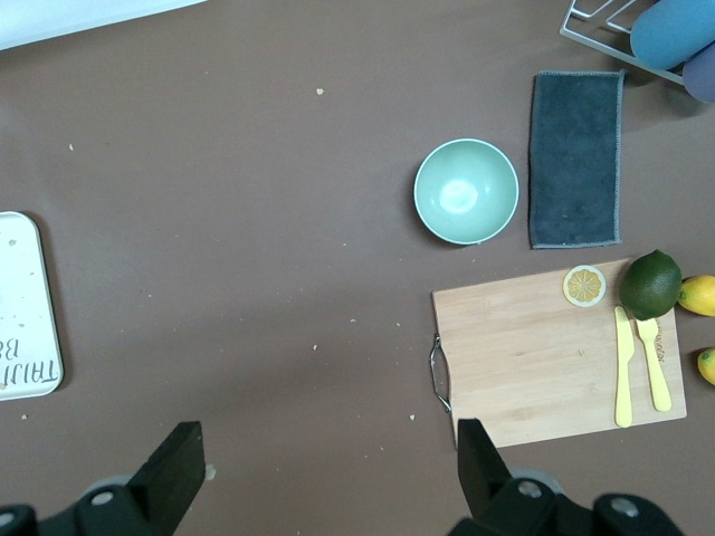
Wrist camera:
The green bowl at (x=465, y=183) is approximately 13 cm in width.
